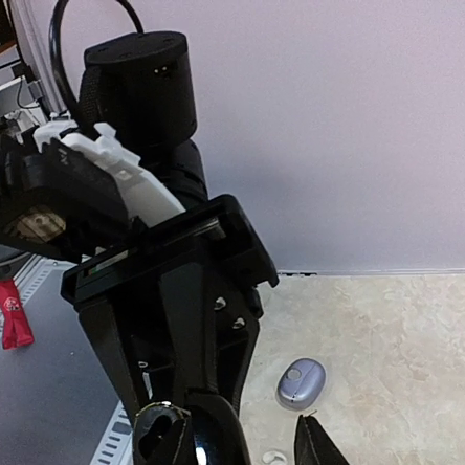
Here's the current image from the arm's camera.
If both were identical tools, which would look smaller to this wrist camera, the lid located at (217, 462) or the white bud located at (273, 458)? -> the white bud
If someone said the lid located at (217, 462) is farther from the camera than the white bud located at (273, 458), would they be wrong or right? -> wrong
